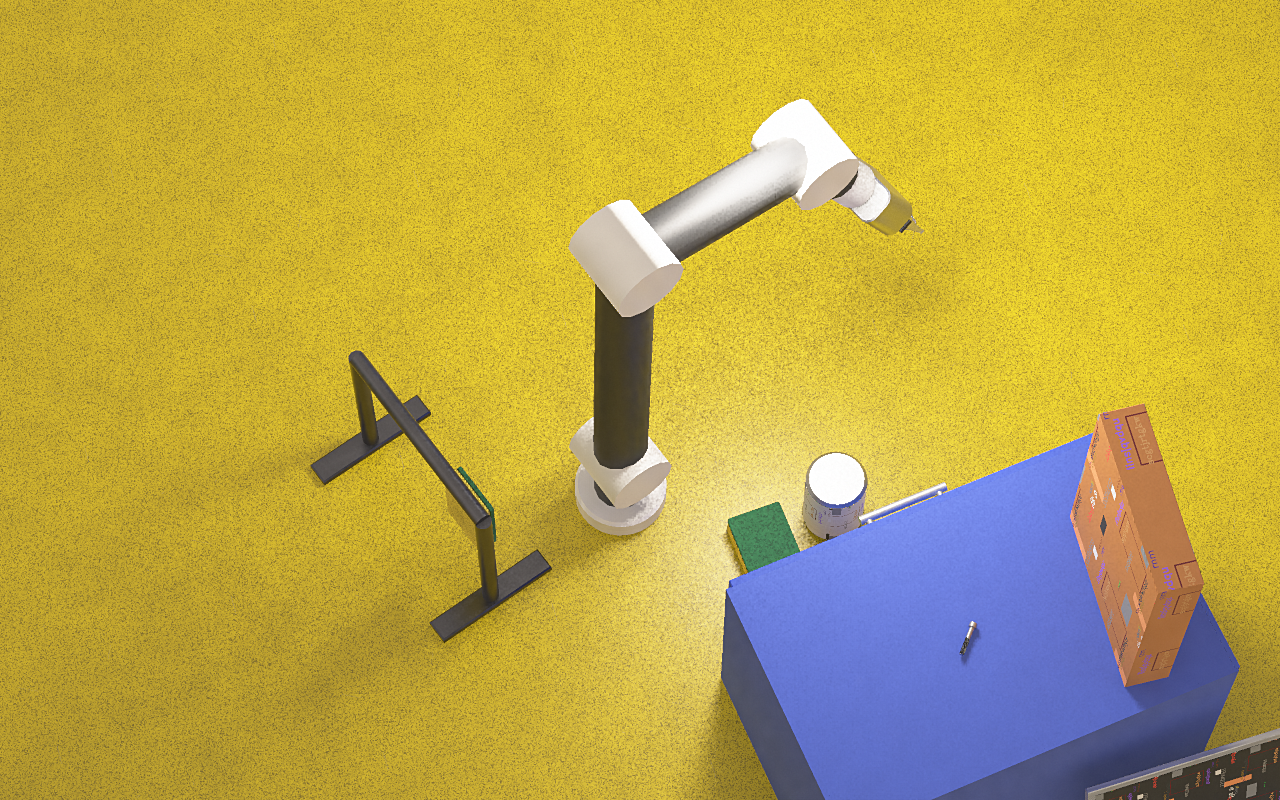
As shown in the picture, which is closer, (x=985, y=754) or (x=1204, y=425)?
(x=985, y=754)

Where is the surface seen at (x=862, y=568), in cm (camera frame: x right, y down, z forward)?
(25.1, 19.0, 416.6)

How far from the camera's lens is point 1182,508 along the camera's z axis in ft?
14.810

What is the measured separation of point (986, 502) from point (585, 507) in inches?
21.24

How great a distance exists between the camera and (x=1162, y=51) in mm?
4773

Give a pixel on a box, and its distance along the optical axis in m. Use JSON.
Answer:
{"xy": [1135, 545], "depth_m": 3.893}

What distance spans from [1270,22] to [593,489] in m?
1.103

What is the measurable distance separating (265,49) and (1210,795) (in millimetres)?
1556

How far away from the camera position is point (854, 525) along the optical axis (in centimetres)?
447.4

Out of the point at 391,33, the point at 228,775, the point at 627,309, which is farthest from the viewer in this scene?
the point at 391,33

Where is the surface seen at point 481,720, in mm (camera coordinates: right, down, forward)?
(-189, 383, 4405)

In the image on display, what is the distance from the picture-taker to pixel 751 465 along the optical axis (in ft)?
14.888

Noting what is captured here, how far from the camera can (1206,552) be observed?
449.1 centimetres

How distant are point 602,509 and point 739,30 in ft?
2.322

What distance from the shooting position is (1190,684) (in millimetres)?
4109

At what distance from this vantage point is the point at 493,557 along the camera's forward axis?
4.331 metres

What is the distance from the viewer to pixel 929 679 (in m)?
4.112

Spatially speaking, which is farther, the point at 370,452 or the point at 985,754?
the point at 370,452
